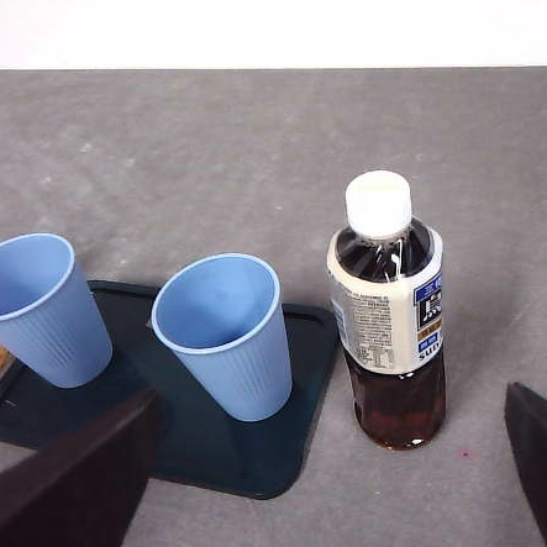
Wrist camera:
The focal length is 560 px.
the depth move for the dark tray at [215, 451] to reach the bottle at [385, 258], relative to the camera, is closer
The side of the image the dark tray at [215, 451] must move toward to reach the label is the right.
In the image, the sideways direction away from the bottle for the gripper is left.
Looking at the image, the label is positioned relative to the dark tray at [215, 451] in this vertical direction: up.
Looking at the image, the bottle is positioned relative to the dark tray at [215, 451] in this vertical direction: up.
